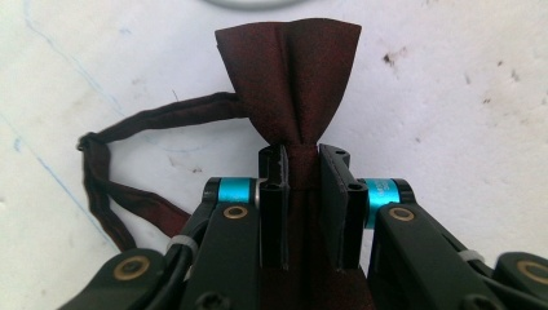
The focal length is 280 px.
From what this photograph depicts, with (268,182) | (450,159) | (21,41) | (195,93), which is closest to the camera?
(268,182)

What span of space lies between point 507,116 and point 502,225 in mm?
50

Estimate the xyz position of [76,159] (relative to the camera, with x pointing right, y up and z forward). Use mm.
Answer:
(-112, -2, 158)

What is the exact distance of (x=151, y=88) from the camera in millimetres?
159

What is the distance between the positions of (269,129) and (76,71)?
14.3 cm

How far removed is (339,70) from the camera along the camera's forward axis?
0.095 metres

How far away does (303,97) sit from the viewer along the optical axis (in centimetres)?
9.3

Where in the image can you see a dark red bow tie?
(291, 78)

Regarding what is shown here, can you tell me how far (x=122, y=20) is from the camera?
16.9 centimetres

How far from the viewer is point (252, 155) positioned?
14.4cm

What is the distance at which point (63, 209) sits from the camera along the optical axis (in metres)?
0.154

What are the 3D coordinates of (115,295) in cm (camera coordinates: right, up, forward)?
(-2.8, -2.4, 4.9)

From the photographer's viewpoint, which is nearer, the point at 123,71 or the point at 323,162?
the point at 323,162

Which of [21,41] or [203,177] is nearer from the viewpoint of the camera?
[203,177]

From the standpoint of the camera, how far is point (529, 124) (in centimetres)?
12.9

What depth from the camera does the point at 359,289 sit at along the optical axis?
0.086m

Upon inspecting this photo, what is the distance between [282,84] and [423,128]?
8.2 cm

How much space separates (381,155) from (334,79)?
58mm
